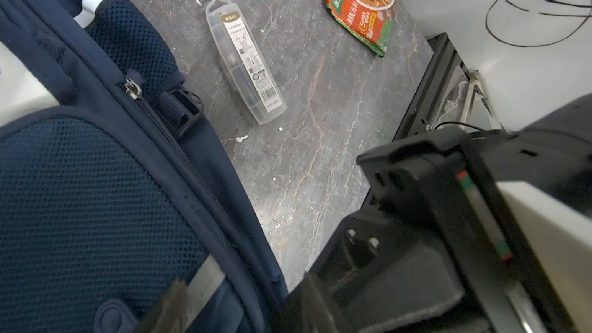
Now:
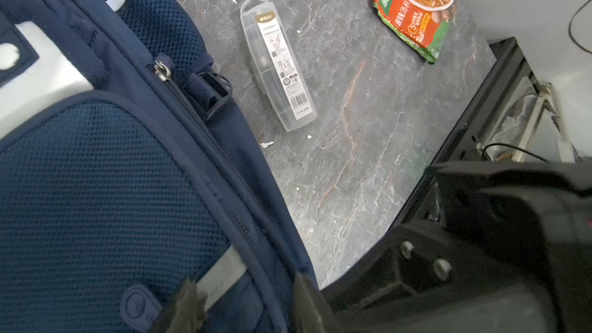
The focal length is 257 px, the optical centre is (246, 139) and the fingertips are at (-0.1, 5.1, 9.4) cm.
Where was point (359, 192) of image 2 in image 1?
[330, 177]
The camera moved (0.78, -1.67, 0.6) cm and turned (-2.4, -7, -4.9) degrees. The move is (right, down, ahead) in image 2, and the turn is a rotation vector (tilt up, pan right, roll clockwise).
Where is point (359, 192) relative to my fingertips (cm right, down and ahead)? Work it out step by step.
In image 1: (330, 177)
Lens distortion: small, but non-square pixels can throw off triangulation
Estimated depth: about 31.7 cm
Right of the camera: about 13.9 cm
Down from the camera: about 6.1 cm
From the fingertips = (right, down, depth) - fingertips = (13.9, 6.1, 31.7) - (-0.1, 5.1, 9.4) = (14.0, 1.0, 22.3) cm
If I closed now, would that point be between the fingertips? no
